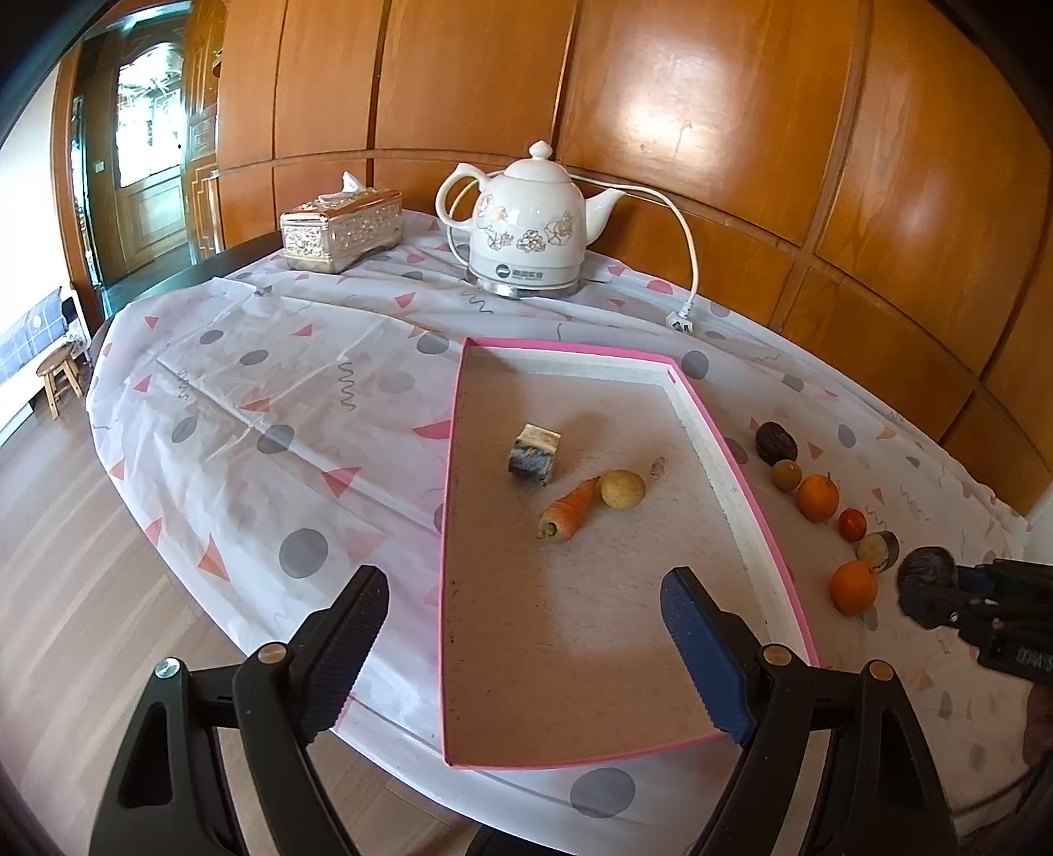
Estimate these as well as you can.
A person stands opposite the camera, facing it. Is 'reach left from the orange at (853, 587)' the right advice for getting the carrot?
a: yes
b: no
b
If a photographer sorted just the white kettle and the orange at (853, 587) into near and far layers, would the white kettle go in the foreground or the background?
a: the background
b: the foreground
a
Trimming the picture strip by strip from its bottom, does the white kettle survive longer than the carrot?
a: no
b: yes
b
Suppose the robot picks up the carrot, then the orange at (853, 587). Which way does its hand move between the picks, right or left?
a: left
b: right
b
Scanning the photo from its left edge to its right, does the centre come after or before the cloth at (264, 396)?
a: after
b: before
a
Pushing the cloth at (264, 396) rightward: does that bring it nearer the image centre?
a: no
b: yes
b
